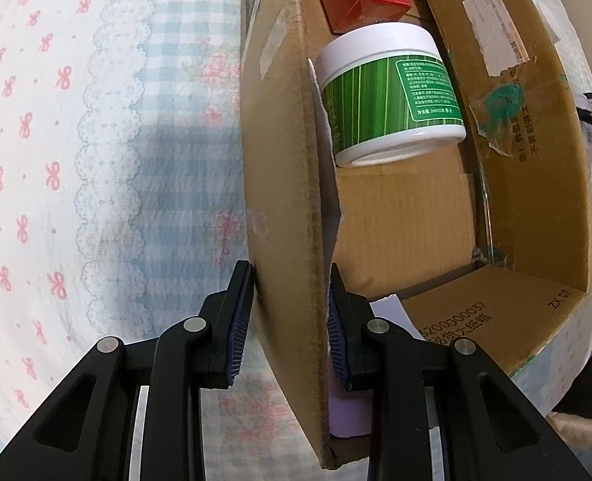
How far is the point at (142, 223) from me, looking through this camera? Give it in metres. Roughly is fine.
0.13m
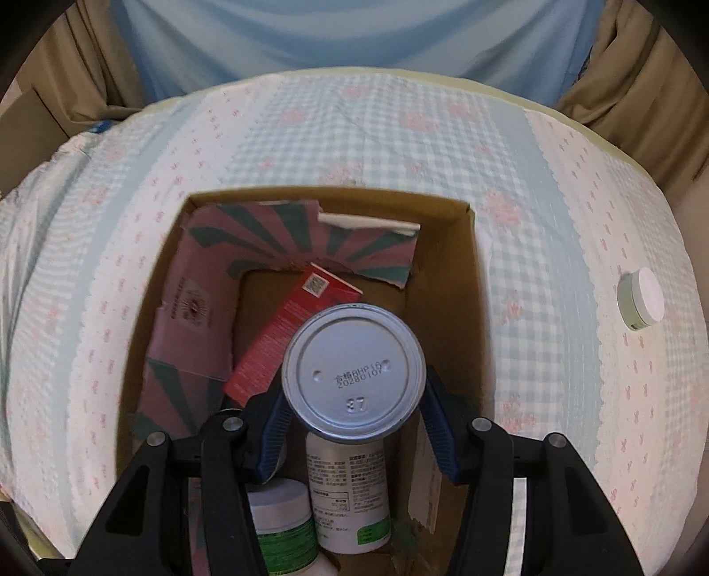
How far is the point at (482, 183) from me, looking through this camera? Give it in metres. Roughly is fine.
0.25m
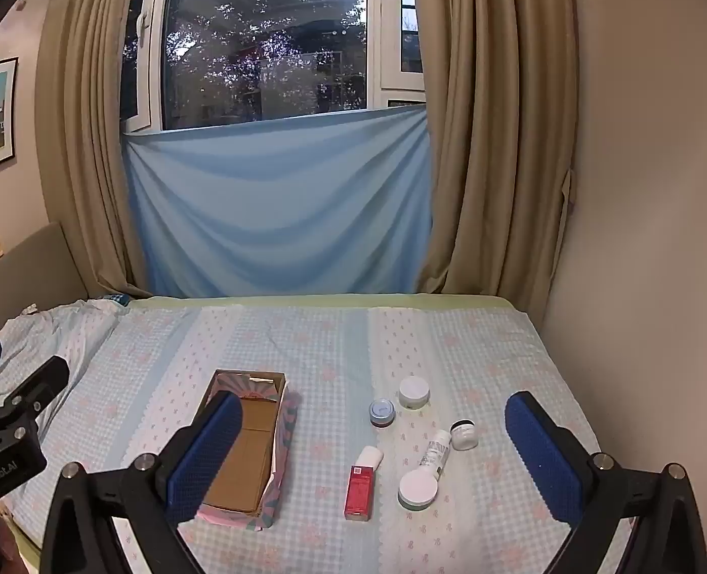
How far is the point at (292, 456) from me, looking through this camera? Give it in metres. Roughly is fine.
0.55m
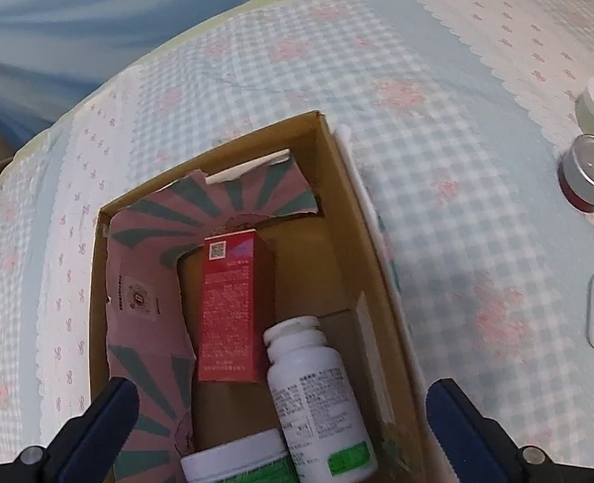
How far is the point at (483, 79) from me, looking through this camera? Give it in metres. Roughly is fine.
0.27m
